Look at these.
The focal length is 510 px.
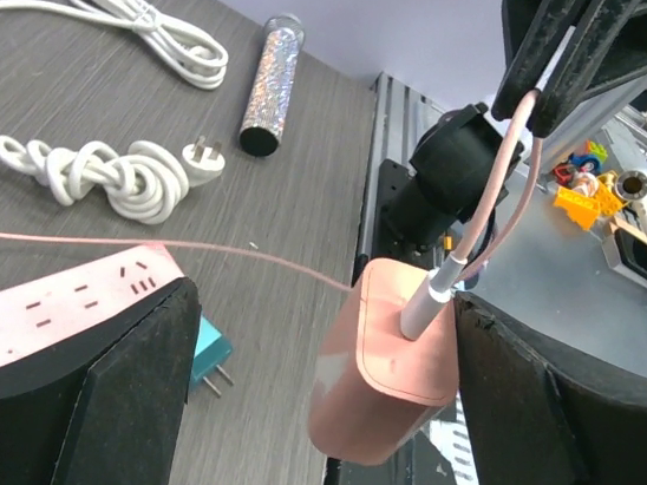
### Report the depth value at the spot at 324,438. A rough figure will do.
0.14m

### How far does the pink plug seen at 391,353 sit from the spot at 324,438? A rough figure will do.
0.03m

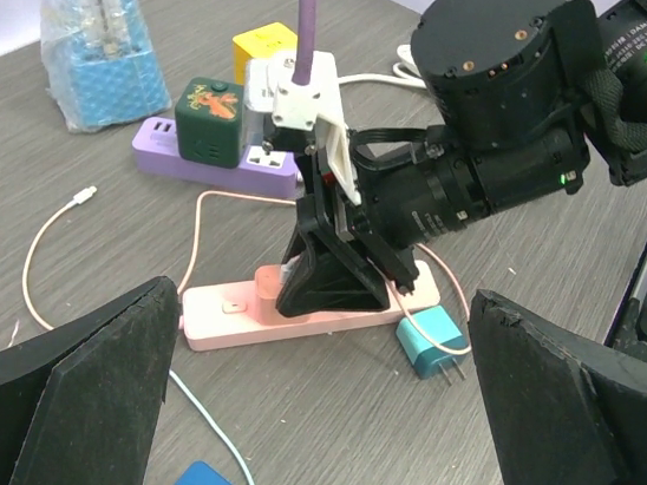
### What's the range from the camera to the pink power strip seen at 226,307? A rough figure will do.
0.39m

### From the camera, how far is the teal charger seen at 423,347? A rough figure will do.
0.39m

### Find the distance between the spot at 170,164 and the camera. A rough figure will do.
0.49m

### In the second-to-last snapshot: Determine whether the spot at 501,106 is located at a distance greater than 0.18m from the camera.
no

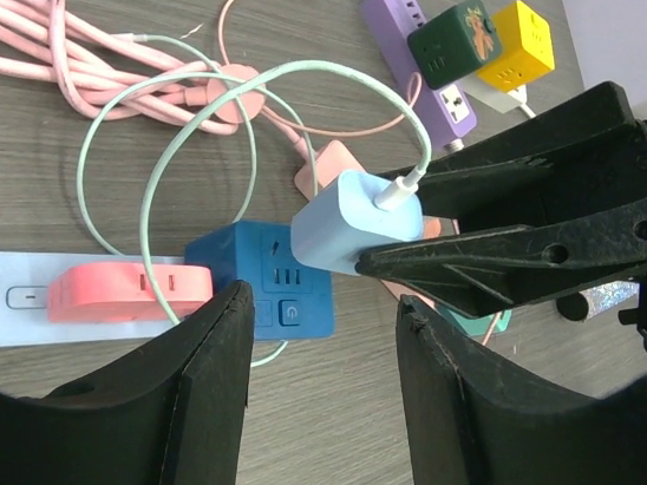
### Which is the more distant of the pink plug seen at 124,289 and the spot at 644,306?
the spot at 644,306

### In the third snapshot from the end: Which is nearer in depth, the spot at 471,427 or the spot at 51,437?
the spot at 51,437

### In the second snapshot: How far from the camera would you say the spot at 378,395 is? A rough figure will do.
0.39m

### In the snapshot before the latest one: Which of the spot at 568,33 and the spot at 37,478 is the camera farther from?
the spot at 568,33

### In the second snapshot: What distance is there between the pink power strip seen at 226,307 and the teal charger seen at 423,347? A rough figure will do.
0.15m

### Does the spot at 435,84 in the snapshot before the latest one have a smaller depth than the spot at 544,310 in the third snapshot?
yes

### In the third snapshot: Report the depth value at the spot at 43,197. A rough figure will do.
0.28m

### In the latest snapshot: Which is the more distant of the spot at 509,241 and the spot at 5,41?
the spot at 5,41

